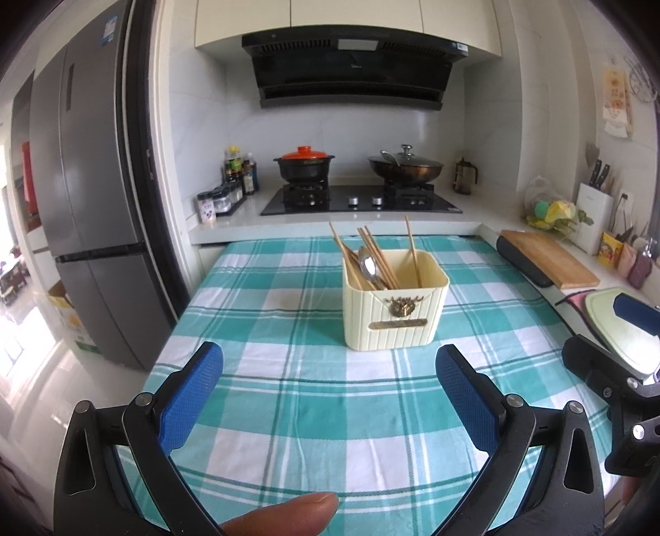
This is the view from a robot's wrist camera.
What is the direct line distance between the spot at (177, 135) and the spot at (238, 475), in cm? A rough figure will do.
approx 92 centimeters

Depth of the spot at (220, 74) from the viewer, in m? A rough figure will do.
It's roughly 0.88 meters from the lens.

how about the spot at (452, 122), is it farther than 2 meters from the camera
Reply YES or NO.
NO

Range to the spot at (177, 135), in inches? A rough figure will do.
Its depth is about 26 inches.

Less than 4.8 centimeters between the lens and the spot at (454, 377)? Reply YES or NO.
NO

